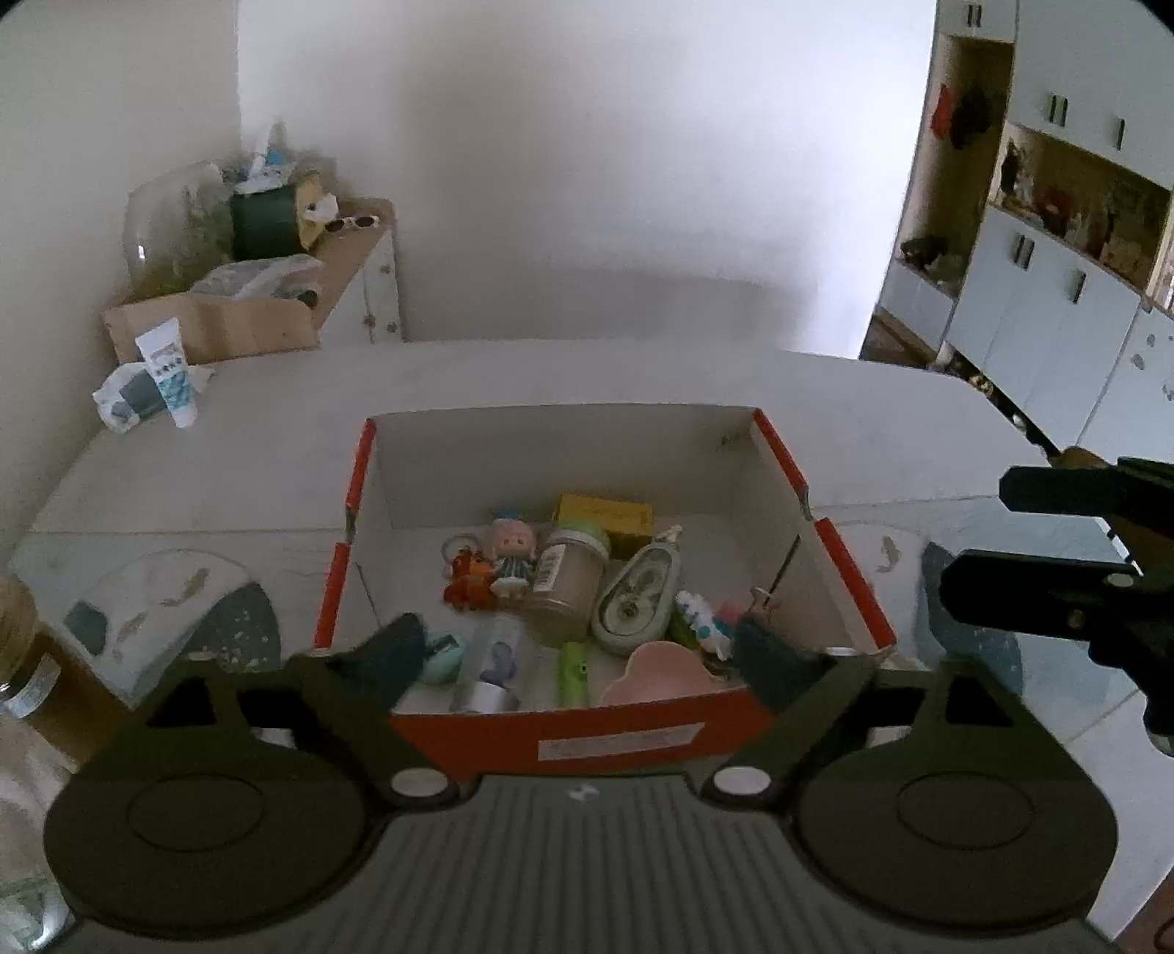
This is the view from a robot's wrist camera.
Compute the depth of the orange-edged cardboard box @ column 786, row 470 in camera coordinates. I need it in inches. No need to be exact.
Approximately 13 in.
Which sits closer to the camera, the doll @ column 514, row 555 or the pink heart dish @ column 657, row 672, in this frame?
the pink heart dish
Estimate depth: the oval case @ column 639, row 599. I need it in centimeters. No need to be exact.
I'd estimate 35 cm.
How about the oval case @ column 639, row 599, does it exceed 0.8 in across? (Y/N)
Y.
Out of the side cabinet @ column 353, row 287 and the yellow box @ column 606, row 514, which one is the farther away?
Probably the side cabinet.
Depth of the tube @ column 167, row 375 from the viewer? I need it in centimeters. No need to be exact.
That's 45 cm.
